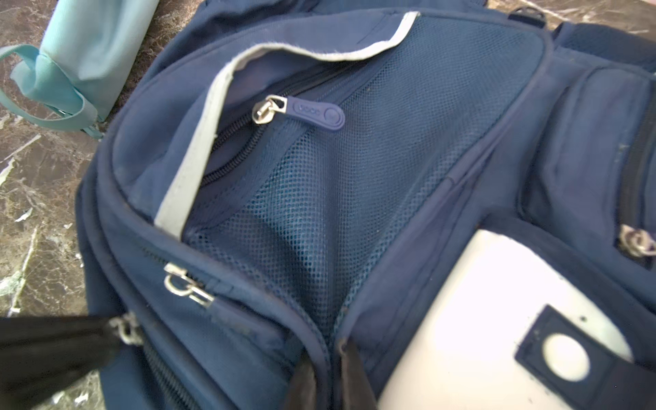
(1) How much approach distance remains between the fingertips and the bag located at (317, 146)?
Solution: 54 millimeters
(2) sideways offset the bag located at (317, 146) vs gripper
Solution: left by 2 millimeters
